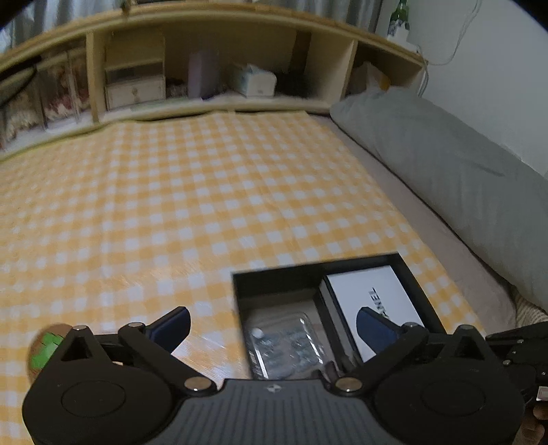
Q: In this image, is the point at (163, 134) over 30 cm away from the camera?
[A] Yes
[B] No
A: A
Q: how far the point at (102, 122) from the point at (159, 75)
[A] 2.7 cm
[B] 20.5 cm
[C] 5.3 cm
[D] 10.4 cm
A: B
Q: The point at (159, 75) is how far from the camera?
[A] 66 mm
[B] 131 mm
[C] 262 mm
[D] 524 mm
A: D
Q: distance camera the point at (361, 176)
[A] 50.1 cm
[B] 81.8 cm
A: A
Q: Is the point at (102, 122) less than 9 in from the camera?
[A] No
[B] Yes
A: A
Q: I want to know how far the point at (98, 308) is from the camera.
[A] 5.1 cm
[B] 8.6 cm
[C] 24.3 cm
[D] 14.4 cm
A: C
